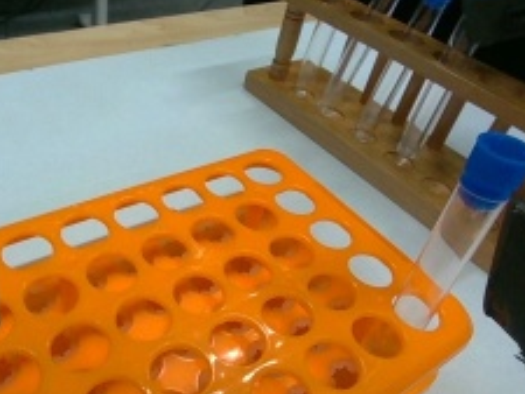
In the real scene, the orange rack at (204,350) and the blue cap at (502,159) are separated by 10 centimetres, point to point.
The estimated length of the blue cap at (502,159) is 2 centimetres.
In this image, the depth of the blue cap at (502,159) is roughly 14 centimetres.
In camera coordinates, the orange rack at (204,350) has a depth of 16 centimetres.
